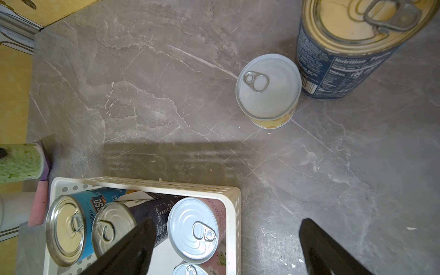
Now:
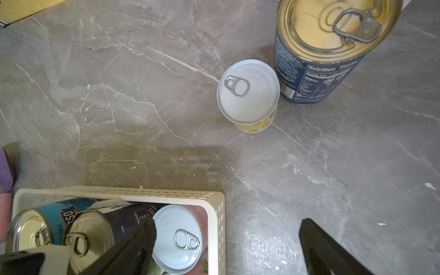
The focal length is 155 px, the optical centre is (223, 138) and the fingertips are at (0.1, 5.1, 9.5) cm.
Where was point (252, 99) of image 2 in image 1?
[272, 94]
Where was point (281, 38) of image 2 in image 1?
[306, 30]
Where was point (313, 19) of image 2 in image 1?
[342, 8]
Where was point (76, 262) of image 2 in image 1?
[105, 247]
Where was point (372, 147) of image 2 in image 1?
[402, 146]
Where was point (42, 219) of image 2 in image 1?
[76, 204]
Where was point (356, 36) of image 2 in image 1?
[390, 24]
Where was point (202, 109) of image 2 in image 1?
[219, 104]
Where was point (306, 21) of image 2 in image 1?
[333, 10]
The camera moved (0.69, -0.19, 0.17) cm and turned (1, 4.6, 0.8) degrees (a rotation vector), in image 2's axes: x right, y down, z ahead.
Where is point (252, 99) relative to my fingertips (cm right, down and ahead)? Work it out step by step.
In image 1: (272, 94)
Lens distortion: small
Without the rotation = (272, 94) rotated by (-1, -4.6, -0.8) degrees = (258, 97)
Disparity in x = 258 − 252 = 6 px, too small to triangulate
Estimated depth ≈ 18.7 cm
Right of the camera ≈ 3.5 cm
Down from the camera ≈ -4.4 cm
Offset = (right, down, depth) − fingertips = (3.5, -4.4, 18.7) − (0.1, 5.1, 9.5) = (3.4, -9.5, 9.2) cm
Would the fingertips close on that exact spot? no
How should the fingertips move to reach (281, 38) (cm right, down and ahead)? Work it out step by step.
In image 1: (306, 30)
Lens distortion: small
Without the rotation = (306, 30) rotated by (-1, -4.6, -0.8) degrees = (288, 37)
Disparity in x = 288 − 281 = 7 px, too small to triangulate
Estimated depth ≈ 13.5 cm
Right of the camera ≈ 5.0 cm
Down from the camera ≈ -8.1 cm
Offset = (right, down, depth) − fingertips = (5.0, -8.1, 13.5) − (0.1, 5.1, 9.5) = (4.9, -13.2, 4.0) cm
Would the fingertips close on that exact spot? no
